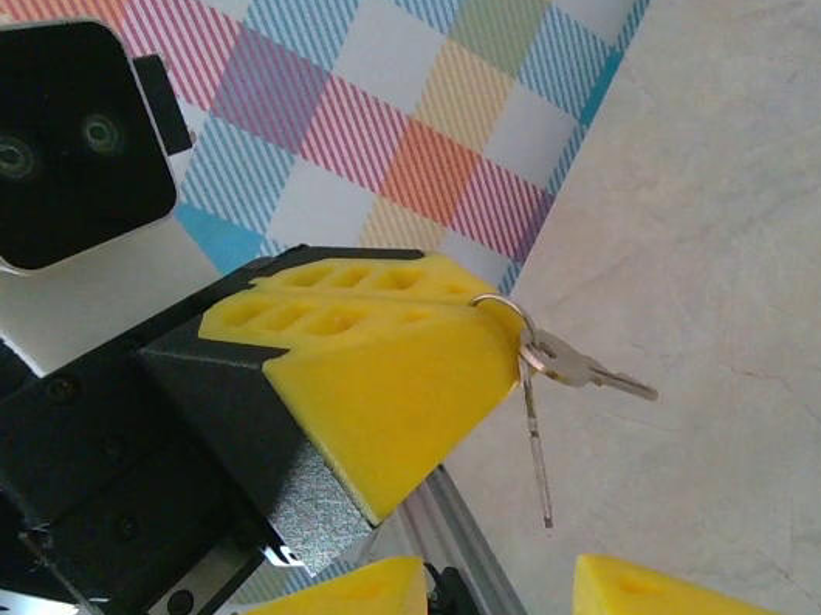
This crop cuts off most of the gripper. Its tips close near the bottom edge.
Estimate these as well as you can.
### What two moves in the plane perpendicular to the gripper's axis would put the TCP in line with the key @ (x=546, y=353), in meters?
right by 0.008 meters, up by 0.028 meters

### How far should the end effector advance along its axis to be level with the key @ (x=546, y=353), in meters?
0.025 meters

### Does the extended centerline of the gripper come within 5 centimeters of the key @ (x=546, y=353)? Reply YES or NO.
YES

